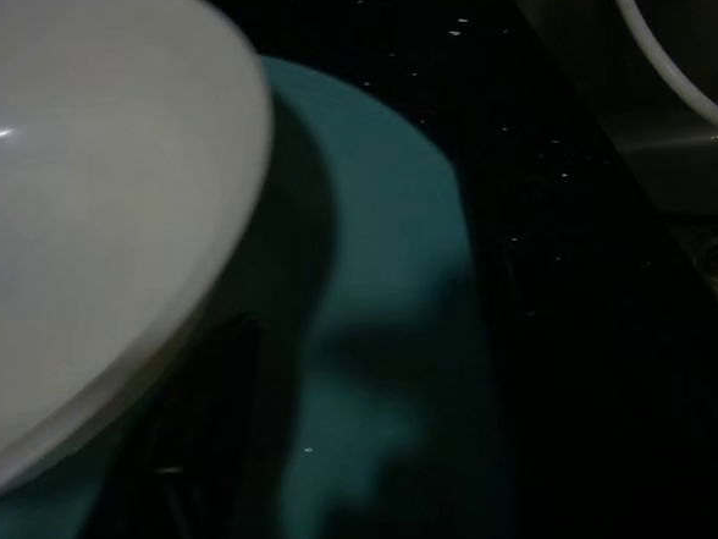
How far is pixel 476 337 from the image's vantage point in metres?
0.12

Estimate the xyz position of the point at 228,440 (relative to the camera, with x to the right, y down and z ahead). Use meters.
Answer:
(-0.022, 0.029, 0.084)

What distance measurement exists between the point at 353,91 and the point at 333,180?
4.0 cm

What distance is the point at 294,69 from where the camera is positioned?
173mm

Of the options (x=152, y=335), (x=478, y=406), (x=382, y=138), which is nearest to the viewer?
(x=152, y=335)

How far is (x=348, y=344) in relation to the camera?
11.8 centimetres

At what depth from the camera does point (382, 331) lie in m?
0.12

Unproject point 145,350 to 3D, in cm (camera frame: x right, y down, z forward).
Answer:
(-3.5, 1.3, 8.2)

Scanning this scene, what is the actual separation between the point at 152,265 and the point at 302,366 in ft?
0.16

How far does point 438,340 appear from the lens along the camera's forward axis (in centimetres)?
11.8

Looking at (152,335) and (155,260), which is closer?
(152,335)

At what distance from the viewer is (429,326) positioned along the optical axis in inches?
4.73

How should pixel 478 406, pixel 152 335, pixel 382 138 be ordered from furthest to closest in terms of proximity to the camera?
pixel 382 138, pixel 478 406, pixel 152 335

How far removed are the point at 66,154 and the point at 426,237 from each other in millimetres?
109

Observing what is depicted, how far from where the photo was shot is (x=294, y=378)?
0.11 meters

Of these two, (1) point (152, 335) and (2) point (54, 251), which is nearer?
(1) point (152, 335)

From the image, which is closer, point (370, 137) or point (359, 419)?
point (359, 419)

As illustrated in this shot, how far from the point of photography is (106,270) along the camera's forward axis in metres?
0.13

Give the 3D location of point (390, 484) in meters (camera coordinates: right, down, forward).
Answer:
(0.006, 0.044, 0.102)

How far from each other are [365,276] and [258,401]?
41 mm

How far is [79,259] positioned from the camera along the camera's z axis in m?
0.13

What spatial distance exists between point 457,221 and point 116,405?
0.312 feet

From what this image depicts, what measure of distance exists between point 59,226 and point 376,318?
9.3 centimetres
